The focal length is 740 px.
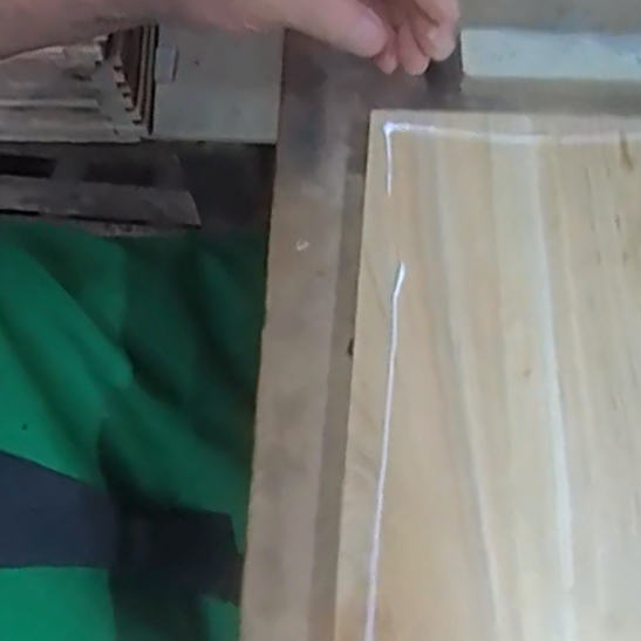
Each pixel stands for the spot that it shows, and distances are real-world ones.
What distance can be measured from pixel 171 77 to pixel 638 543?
0.59 m

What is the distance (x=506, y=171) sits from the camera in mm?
349

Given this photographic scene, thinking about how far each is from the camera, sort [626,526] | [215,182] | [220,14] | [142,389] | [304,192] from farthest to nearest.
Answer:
1. [215,182]
2. [142,389]
3. [304,192]
4. [220,14]
5. [626,526]

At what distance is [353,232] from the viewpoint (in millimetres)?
343

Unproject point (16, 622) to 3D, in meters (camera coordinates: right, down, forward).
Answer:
(-0.128, 0.128, 0.323)

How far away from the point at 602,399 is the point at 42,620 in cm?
25.8

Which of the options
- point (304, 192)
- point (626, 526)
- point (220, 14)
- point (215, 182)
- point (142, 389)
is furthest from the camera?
point (215, 182)

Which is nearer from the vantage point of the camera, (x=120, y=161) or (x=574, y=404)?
(x=574, y=404)

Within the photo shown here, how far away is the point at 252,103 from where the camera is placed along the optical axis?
68.2 cm

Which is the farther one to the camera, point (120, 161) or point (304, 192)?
point (120, 161)

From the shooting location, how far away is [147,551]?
0.37 m

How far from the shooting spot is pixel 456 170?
34.9 cm

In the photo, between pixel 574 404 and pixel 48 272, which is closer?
pixel 574 404

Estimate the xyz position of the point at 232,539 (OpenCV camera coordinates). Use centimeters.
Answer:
(-4.7, 11.9, 40.8)

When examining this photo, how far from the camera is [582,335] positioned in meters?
0.32

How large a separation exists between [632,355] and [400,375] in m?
0.10

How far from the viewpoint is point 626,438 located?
30.2cm

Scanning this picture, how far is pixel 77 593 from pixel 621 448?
0.24 m

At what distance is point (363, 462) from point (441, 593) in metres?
0.06

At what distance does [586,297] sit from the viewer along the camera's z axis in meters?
0.33

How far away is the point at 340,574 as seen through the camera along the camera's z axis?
0.936ft

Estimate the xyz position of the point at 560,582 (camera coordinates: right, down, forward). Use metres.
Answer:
(0.092, 0.100, 0.280)

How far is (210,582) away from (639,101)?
33.1 centimetres
